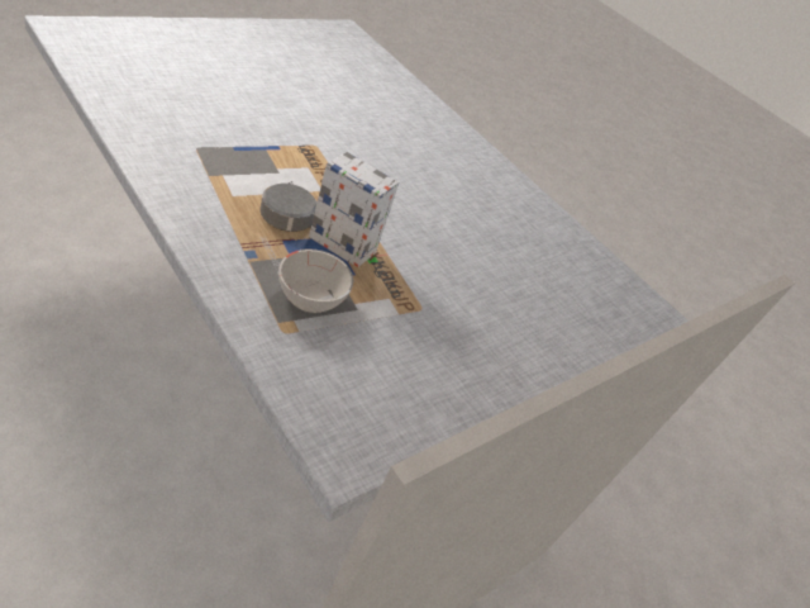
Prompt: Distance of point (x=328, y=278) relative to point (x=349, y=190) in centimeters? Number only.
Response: 13

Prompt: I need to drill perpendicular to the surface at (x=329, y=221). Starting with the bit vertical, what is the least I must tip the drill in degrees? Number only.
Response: 90

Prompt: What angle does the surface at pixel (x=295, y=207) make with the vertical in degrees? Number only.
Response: 89

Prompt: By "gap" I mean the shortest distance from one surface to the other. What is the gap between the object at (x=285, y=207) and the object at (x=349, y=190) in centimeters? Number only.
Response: 1

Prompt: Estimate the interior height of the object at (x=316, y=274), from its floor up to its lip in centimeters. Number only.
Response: 4

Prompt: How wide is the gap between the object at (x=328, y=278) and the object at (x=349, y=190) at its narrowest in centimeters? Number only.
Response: 5

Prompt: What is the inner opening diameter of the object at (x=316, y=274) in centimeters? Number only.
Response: 10

